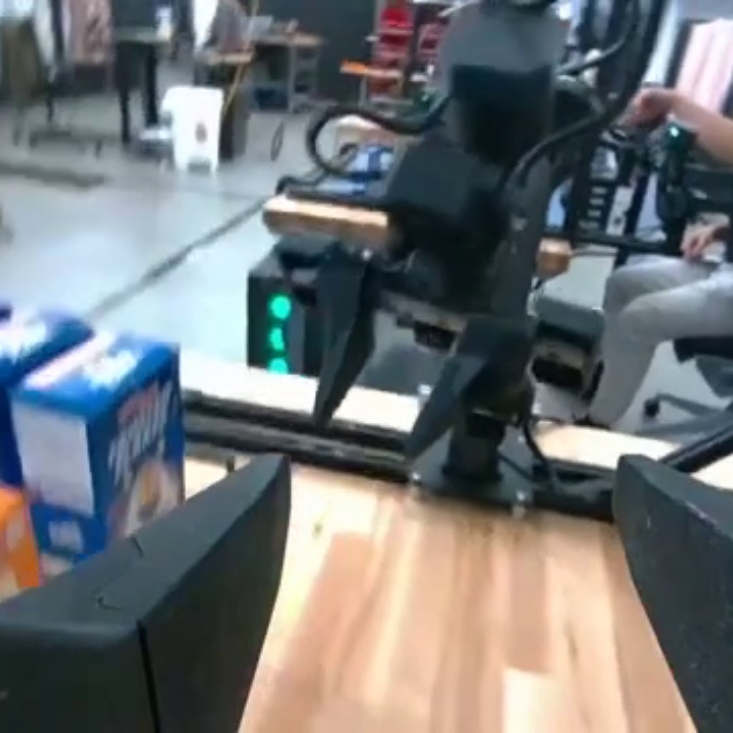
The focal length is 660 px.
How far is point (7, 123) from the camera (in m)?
5.557
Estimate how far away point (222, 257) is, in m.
3.858
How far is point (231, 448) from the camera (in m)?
0.716
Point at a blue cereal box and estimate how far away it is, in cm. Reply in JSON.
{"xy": [96, 404], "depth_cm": 28.1}
